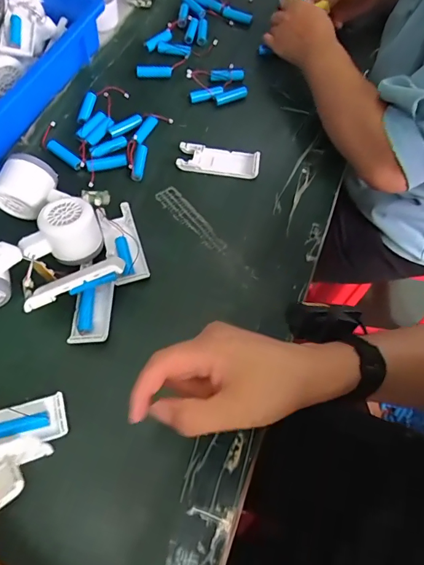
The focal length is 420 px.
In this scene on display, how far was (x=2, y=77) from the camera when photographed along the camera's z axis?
21.84 inches

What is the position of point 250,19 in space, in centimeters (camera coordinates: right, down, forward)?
(6.3, -43.0, 68.4)

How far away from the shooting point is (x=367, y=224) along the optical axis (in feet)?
2.344

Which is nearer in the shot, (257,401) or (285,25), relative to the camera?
(257,401)

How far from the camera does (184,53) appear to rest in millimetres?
643

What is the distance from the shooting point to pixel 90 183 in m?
0.520

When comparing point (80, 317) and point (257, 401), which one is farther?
point (80, 317)

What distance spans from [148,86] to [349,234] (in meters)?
0.400

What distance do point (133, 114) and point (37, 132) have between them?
128mm

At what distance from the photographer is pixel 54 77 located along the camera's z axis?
22.60 inches

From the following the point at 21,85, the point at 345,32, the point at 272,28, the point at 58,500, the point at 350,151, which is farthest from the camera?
the point at 345,32

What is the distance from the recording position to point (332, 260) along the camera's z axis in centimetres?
75.6

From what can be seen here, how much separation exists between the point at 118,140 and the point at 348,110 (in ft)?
0.943

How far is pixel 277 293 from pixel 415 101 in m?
0.244

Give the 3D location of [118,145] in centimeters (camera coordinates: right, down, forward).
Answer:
(-12.2, -17.8, 54.7)

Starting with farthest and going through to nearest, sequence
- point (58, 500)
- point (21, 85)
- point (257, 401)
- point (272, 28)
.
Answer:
point (272, 28) > point (21, 85) > point (58, 500) > point (257, 401)

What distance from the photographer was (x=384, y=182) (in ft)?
1.647

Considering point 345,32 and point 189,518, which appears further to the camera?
point 345,32

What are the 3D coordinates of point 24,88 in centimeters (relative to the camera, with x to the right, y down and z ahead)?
(-24.6, -25.4, 54.9)

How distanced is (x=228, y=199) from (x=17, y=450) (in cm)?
36.0

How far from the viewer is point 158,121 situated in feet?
1.872

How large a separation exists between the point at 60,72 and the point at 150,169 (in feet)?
0.656

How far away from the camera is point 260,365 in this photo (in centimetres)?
29.8
